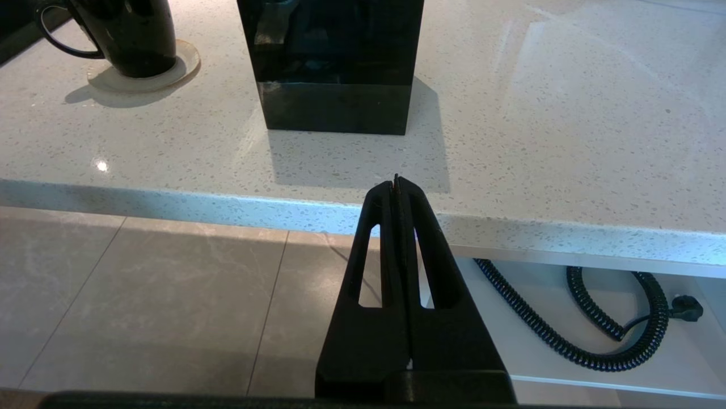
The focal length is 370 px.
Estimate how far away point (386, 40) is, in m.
0.250
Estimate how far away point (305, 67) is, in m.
0.271
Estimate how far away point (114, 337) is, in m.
0.958
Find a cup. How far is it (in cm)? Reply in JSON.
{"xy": [127, 26], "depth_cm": 34.0}
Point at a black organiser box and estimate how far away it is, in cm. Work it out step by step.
Location: (331, 47)
Opposite edges: (253, 67), (414, 67)
Span in the image = 414 - 253 = 161 px
True span ≈ 12.0 cm
Depth = focal length · true span / span in the image = 370 · 12.0 / 161 = 27.6 cm
